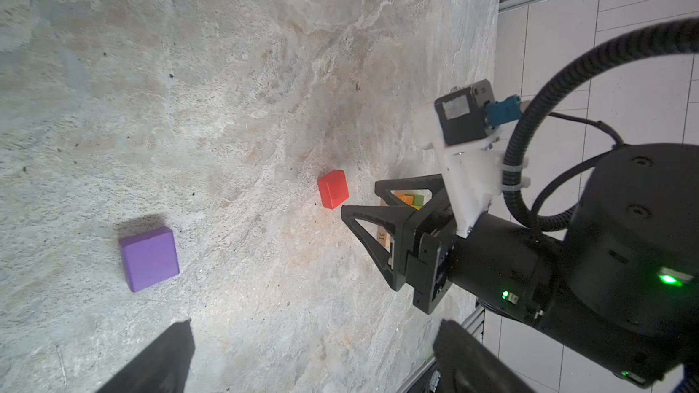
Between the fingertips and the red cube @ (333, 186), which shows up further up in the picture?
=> The red cube @ (333, 186).
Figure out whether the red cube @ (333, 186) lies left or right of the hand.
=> Right.
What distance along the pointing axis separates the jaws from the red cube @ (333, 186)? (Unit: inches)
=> Around 7.9 inches.
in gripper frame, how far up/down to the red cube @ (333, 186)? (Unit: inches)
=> 2.3 inches down.
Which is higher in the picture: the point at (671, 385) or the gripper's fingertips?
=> The gripper's fingertips.
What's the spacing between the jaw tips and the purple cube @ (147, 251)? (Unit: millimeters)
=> Around 137 millimeters.
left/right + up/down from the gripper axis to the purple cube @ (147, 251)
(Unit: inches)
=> 4.1 inches to the left / 1.4 inches down.
